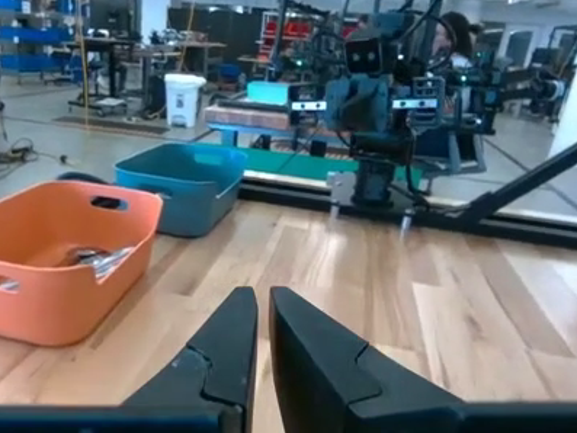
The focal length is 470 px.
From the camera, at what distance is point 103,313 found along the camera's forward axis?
0.392 meters

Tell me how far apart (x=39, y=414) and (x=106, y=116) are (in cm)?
547.3

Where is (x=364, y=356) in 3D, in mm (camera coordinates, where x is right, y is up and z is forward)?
(11, -21, 72)

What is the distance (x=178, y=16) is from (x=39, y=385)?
517.4 centimetres

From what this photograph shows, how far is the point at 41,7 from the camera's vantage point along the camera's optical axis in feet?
15.206

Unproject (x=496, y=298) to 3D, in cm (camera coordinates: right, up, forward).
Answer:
(22.5, -9.1, 55.0)

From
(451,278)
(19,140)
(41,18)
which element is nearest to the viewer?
(451,278)

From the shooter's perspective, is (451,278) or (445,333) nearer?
(445,333)

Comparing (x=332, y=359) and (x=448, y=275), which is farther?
(x=448, y=275)

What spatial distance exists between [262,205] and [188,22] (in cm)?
463.4

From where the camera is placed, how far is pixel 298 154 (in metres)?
1.744

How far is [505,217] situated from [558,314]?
26.5 centimetres

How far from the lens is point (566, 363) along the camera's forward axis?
447mm

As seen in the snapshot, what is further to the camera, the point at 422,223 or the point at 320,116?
the point at 422,223

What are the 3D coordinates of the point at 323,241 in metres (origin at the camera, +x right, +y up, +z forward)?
(0.044, -0.034, 0.642)

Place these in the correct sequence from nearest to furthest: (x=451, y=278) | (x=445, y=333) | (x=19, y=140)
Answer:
(x=445, y=333) → (x=451, y=278) → (x=19, y=140)

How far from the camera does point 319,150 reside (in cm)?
179.8

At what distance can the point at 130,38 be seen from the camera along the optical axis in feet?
15.613

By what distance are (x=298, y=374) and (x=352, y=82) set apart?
1.736 ft

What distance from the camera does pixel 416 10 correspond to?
2.085ft

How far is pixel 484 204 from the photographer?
73.7cm

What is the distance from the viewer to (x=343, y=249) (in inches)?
24.75

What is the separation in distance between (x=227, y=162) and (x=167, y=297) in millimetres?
340
